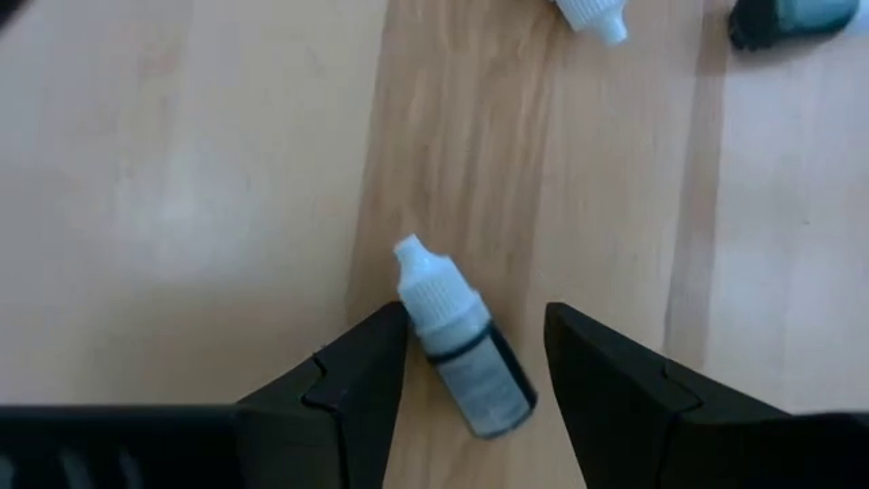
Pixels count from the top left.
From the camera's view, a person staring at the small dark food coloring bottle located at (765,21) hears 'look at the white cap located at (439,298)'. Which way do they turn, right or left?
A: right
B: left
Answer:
B
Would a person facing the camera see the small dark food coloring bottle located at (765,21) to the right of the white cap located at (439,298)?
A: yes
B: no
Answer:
B
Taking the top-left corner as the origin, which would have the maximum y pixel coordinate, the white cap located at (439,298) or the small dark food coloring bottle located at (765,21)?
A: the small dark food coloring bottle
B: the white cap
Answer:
B
